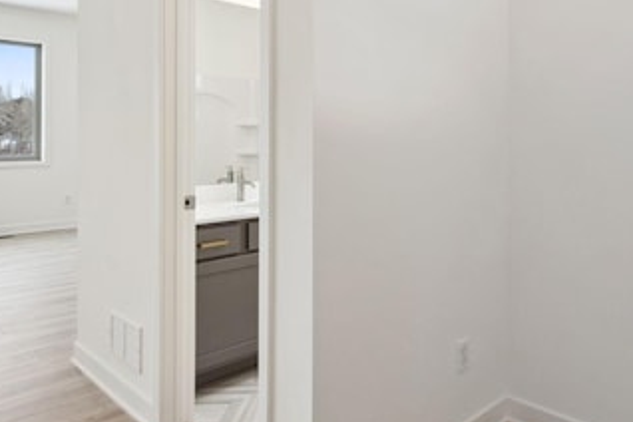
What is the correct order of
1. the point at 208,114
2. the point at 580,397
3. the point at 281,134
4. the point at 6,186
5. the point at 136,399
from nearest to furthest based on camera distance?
the point at 281,134 < the point at 580,397 < the point at 136,399 < the point at 208,114 < the point at 6,186

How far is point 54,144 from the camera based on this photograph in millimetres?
7481

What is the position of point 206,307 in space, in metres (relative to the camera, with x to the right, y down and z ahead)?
(-0.49, 0.44, 2.85)

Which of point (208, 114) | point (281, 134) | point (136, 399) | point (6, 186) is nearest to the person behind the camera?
point (281, 134)

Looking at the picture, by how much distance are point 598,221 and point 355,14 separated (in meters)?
1.17

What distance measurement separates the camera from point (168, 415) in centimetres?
250

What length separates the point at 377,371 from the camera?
5.94 ft

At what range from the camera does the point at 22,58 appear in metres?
7.21

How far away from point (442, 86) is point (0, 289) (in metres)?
4.28

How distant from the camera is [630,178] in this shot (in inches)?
69.1

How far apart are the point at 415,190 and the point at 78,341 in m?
2.20

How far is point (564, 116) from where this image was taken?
1.94 meters

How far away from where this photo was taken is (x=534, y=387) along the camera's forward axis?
220 centimetres

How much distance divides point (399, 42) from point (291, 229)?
698mm

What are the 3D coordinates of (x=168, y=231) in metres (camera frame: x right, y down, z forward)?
(-0.56, 0.06, 2.37)

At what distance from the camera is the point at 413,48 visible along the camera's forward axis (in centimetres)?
178

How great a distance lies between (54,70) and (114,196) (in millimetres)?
5319

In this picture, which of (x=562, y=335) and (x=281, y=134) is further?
(x=562, y=335)

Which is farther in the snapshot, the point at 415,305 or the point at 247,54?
the point at 247,54

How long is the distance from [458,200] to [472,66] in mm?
524

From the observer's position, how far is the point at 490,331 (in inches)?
86.7

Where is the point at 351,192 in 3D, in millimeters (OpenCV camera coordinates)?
(115, -63, 1661)

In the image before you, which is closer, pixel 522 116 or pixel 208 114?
pixel 522 116
